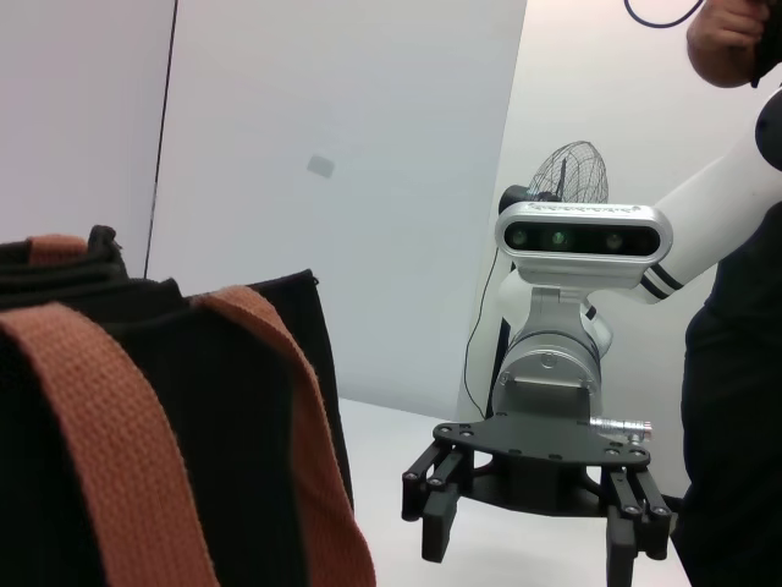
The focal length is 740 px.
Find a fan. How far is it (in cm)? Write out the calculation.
Location: (571, 176)
Edges: (537, 171), (605, 171)
Apparent size = 605 - 537 = 68 px
Physical size ≈ 19.0 cm
Depth = focal length · physical size / apparent size = 740 · 19.0 / 68 = 206.8 cm
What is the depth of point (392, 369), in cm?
87.1
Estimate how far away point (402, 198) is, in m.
0.839
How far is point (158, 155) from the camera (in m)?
0.883
